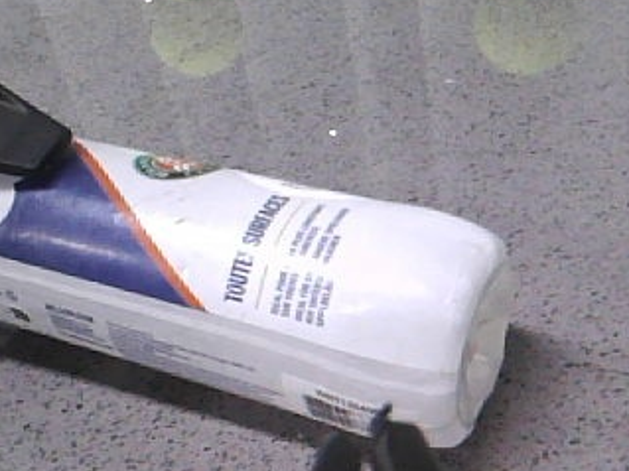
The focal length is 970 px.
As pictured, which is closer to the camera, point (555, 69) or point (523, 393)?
point (523, 393)

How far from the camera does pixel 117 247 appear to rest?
31.6cm

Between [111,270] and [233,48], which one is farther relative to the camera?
[233,48]

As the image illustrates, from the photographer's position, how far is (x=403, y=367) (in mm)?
273

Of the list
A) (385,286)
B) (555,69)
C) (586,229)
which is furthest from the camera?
(555,69)

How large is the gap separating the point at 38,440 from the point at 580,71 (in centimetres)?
31.8

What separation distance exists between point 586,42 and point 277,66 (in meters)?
0.17

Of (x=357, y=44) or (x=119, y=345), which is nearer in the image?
(x=119, y=345)

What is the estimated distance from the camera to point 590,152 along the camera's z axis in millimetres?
435

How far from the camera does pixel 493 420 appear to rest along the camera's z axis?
1.047 feet

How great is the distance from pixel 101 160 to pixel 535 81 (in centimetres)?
24.7

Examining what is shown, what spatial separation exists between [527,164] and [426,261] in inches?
6.82

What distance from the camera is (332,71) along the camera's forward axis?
537 millimetres

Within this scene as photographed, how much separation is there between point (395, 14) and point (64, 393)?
324mm

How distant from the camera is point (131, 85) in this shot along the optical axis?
56.0 cm

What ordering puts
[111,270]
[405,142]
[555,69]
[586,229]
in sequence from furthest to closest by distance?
[555,69] > [405,142] > [586,229] > [111,270]

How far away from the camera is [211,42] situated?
23.25 inches

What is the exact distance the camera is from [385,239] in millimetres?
287

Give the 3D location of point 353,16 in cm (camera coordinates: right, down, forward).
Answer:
(2.4, -13.4, 59.2)

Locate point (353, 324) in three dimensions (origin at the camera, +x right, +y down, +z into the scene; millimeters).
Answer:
(11, 25, 278)

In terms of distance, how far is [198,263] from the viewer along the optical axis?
30.2 cm

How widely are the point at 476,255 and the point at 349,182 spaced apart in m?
0.17

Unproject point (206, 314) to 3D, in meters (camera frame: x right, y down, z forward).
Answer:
(-0.033, 0.024, 0.301)
